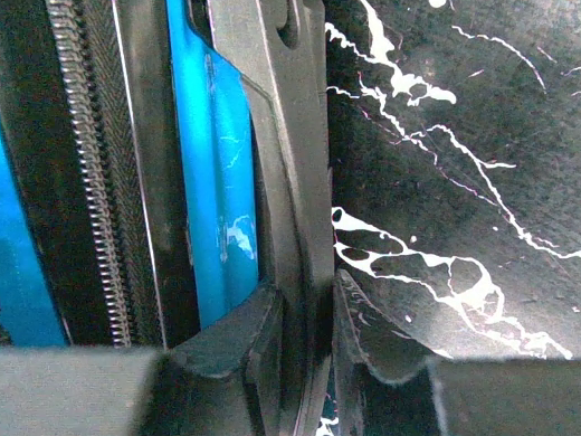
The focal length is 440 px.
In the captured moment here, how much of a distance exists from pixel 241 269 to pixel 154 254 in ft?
0.090

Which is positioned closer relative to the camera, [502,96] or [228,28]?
[228,28]

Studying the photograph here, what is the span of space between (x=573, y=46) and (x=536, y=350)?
0.112 m

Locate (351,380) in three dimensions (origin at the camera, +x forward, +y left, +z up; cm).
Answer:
(8.0, -1.1, -3.0)

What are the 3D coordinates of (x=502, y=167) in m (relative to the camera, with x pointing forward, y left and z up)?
(0.153, -0.077, 0.018)

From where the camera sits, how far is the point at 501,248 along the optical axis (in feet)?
0.531

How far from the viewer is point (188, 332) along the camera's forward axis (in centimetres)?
12.7

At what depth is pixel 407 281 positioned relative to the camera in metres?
0.190

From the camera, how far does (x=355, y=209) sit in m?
0.195

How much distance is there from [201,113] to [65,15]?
0.035 meters

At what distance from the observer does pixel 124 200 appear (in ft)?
0.350

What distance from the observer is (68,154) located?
0.339 feet

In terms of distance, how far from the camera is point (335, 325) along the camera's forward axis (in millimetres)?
120

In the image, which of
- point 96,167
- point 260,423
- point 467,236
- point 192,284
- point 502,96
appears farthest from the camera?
point 467,236

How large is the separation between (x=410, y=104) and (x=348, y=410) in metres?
0.120

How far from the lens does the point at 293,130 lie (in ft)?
0.337

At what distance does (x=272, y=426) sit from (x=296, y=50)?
87mm

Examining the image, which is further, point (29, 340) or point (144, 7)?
point (29, 340)

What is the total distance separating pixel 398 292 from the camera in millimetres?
195

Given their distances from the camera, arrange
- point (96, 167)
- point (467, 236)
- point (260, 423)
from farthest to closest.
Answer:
1. point (467, 236)
2. point (96, 167)
3. point (260, 423)

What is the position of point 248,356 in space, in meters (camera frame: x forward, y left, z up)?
(0.076, 0.007, -0.024)

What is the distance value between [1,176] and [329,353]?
10.1 centimetres

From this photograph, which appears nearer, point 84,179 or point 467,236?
point 84,179
